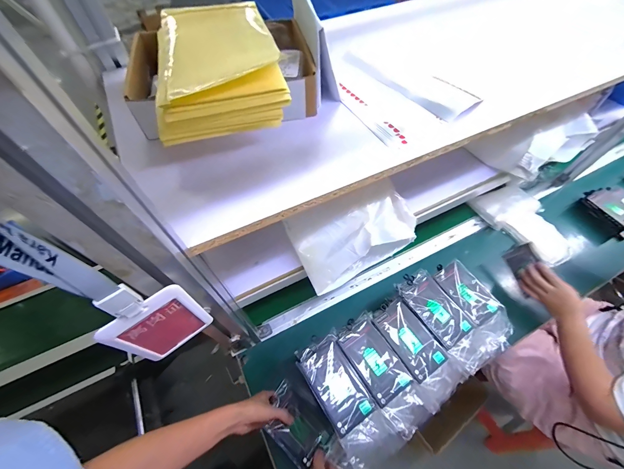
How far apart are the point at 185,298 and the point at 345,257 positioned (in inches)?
11.03

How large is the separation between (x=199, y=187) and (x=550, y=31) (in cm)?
70.3

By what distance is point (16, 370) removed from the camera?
1.786ft

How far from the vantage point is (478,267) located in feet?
2.646

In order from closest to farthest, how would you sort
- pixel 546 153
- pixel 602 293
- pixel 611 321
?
1. pixel 546 153
2. pixel 611 321
3. pixel 602 293

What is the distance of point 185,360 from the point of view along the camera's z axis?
126.6 cm

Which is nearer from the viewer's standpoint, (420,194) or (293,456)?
(293,456)

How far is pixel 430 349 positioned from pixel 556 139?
1.715 ft

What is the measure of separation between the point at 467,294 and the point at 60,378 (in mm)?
883

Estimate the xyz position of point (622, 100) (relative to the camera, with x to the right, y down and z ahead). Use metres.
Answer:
(0.897, -0.386, 0.787)

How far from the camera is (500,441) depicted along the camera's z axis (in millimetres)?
1071

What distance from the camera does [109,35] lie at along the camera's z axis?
0.414 meters

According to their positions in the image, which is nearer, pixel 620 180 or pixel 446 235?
pixel 446 235

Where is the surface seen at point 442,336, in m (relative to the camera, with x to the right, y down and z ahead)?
(0.255, 0.199, 0.534)

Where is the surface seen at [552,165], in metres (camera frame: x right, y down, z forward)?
(0.804, -0.230, 0.913)

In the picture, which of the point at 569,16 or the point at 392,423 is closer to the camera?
the point at 392,423

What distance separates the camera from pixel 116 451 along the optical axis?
365 mm

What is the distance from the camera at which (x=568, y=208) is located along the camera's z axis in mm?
892

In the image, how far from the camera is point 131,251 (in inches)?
8.85

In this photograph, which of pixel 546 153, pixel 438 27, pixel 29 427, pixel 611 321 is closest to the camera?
pixel 29 427

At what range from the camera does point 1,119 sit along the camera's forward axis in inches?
4.09

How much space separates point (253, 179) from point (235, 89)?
0.315ft

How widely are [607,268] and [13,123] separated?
120.4 centimetres
